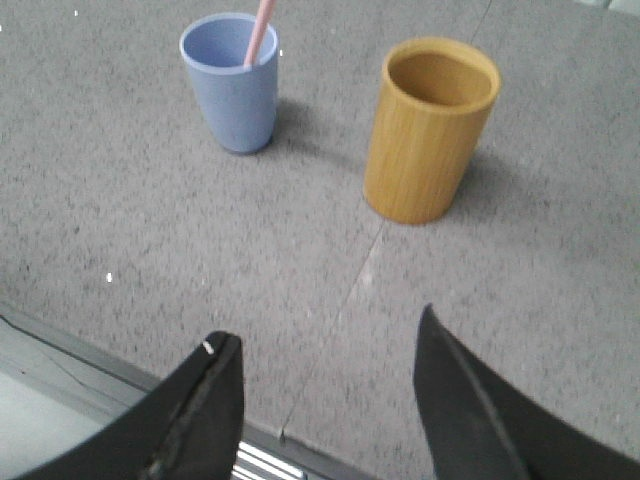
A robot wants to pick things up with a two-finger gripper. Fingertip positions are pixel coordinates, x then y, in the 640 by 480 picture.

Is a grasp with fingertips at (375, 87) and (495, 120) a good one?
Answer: Yes

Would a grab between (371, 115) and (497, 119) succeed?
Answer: Yes

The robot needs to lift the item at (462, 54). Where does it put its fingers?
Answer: [[372, 94], [495, 119]]

